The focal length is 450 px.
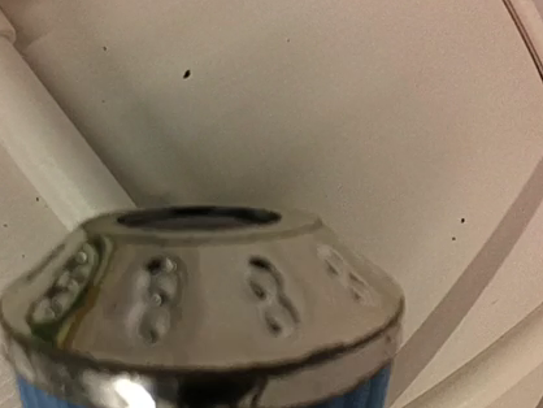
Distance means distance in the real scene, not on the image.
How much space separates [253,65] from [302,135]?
41mm

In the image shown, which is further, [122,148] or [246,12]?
[246,12]

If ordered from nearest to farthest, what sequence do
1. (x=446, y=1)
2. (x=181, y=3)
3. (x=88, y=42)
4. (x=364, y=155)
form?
(x=88, y=42) < (x=181, y=3) < (x=364, y=155) < (x=446, y=1)

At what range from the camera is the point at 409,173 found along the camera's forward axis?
25.3cm

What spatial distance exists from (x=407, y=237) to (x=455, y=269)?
0.05 meters

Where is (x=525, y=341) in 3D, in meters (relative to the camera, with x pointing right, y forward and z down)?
(0.126, 0.188, 0.062)

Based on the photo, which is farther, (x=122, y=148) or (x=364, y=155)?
(x=364, y=155)

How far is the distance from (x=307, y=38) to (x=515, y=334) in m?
0.18

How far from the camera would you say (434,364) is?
0.840 feet

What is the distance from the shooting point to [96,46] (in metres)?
0.17

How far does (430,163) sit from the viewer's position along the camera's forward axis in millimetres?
263

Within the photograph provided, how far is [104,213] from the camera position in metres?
0.15

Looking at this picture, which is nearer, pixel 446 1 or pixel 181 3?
pixel 181 3

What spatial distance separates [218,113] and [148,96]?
33mm

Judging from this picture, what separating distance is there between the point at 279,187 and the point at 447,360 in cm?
16.2

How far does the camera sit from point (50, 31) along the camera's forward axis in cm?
16.4

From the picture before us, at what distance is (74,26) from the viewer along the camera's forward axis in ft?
0.56

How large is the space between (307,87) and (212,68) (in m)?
0.05

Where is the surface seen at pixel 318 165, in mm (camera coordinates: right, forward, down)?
(24, 222, -19)

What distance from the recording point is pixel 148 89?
0.603ft

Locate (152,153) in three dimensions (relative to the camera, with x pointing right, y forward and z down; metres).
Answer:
(-0.049, 0.183, -0.021)

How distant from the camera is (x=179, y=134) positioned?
0.620ft

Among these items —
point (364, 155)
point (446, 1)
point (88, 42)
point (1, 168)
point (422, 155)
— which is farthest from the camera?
point (446, 1)
